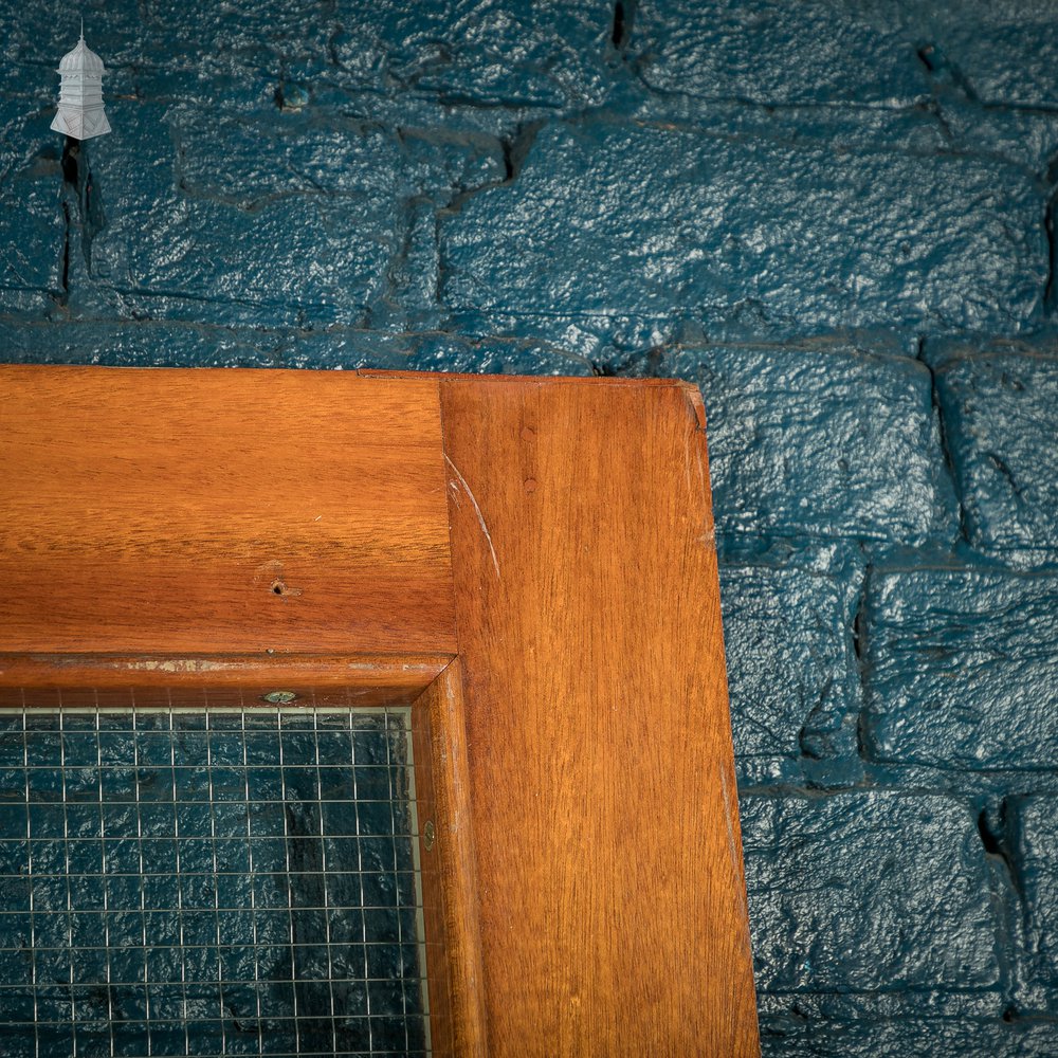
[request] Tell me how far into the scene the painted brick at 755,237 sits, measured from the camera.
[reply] 79.9 centimeters
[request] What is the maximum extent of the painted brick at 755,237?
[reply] 22.0 centimeters
